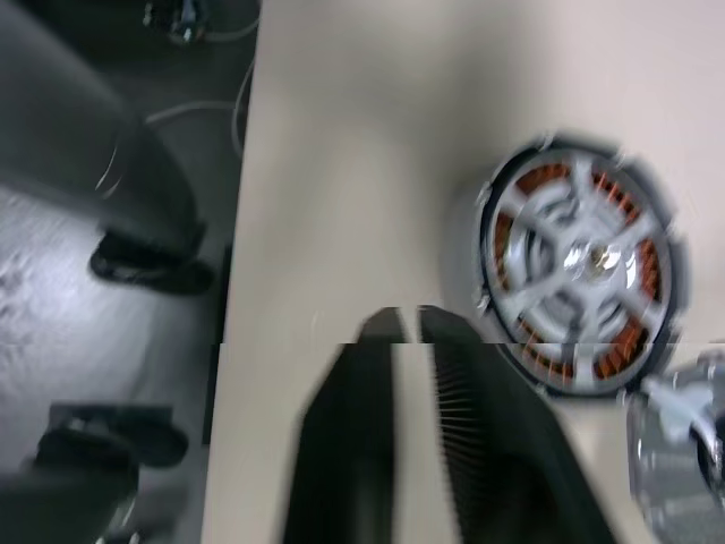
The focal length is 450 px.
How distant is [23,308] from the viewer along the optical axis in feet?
2.354

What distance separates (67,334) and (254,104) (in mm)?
737

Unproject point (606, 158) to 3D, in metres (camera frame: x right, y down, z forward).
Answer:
(0.094, -0.043, 0.168)

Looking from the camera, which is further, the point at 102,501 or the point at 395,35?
the point at 102,501

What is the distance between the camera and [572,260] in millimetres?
159

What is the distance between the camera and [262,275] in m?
0.152

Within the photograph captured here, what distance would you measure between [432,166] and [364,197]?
31 millimetres

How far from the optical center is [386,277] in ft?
0.530

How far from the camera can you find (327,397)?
0.069 m

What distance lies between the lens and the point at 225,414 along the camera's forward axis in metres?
0.141

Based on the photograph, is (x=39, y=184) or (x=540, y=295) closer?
(x=540, y=295)

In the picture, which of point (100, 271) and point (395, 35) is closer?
point (395, 35)

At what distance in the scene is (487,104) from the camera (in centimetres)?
18.7

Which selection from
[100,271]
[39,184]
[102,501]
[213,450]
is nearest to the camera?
[213,450]

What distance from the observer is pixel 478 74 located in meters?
0.188

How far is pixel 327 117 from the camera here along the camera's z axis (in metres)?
0.167

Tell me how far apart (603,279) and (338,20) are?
140 millimetres

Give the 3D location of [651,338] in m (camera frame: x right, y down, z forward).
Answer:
(0.107, 0.024, 0.161)

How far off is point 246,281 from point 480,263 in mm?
80

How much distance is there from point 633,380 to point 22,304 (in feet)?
2.793

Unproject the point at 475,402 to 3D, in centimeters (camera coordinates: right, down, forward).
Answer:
(1.8, 2.0, 6.8)

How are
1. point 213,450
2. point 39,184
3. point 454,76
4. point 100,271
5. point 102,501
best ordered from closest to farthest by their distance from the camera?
1. point 213,450
2. point 454,76
3. point 39,184
4. point 102,501
5. point 100,271

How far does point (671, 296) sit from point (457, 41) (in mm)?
132
